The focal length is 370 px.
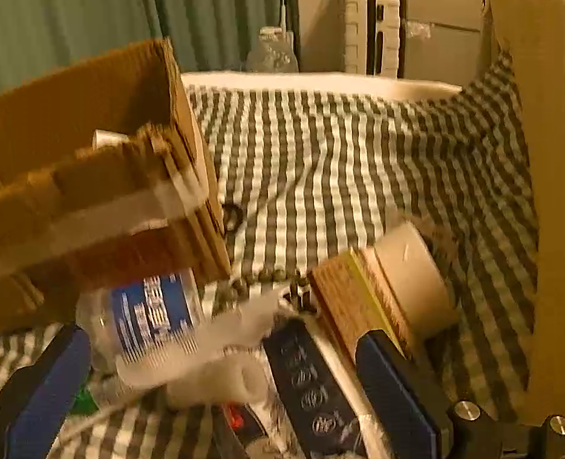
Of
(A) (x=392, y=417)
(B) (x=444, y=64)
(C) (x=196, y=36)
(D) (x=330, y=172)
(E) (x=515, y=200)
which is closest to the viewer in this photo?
(A) (x=392, y=417)

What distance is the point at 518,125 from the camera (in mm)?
342

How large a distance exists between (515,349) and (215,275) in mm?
228

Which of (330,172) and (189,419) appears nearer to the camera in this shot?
(189,419)

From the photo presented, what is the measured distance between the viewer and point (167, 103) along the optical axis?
395mm

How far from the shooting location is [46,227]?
19.8 cm

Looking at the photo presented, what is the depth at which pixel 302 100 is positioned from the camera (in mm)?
498

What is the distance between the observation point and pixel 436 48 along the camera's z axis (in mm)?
1506

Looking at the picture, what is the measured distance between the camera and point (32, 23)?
1.00 metres

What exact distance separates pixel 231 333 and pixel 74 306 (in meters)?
0.14

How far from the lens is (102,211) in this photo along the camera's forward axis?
21.1cm

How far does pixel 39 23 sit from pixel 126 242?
1378 millimetres

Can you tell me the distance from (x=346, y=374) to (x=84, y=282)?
196mm

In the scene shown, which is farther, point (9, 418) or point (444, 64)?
point (444, 64)

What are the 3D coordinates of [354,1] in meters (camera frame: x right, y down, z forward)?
(0.353, -0.995, 1.408)

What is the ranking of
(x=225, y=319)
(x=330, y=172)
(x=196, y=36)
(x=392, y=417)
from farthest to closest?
(x=196, y=36) > (x=330, y=172) > (x=225, y=319) > (x=392, y=417)

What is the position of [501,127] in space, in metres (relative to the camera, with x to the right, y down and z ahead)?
(0.261, -0.115, 0.370)

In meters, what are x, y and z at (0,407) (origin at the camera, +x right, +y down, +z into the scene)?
(-0.061, 0.041, 0.058)

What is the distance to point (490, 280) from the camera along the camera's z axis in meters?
0.24

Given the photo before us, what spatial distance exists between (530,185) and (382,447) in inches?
11.04

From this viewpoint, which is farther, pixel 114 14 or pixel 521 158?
pixel 114 14

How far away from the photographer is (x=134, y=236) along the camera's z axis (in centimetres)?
23.6

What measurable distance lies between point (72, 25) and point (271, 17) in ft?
3.69
